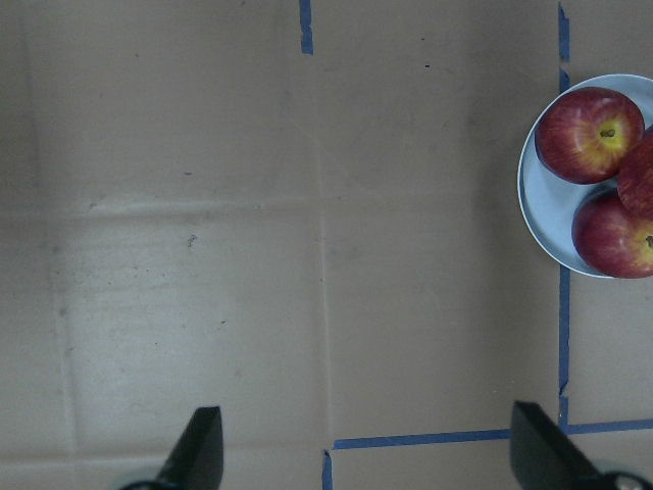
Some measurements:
Given 0.9m, is the surface at [102, 19] nearer the camera than that? -> Yep.
How much distance lies between the surface at [480, 300] and the surface at [218, 427], point to point? Answer in a sentence. -> Going straight from the surface at [480, 300] to the surface at [218, 427] covers 0.355m.
Which is closer: the surface at [583, 470], the surface at [324, 326]? Answer in a sentence. -> Between the surface at [583, 470] and the surface at [324, 326], the one closer to the camera is the surface at [583, 470].
Estimate how far from the lens the surface at [480, 300] is. Answer in a sentence. -> The z-distance from the camera to the surface at [480, 300] is 0.452m.
From where the camera sits, does the surface at [434, 78] lie nearer than the surface at [218, 427]? -> Nope.
Need depth of the surface at [481, 423] from the camera. Answer in a sentence. -> The distance from the camera to the surface at [481, 423] comes out to 0.464m.
